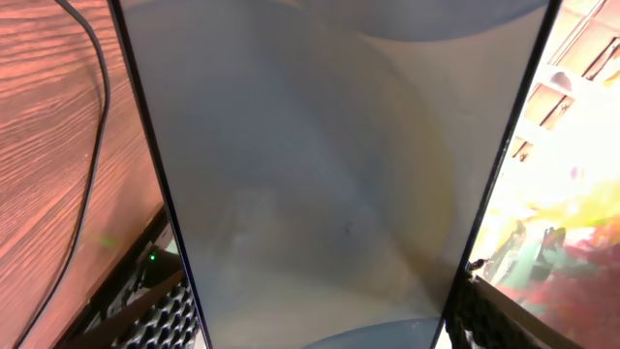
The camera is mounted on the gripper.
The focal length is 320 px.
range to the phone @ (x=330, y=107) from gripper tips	0.06m
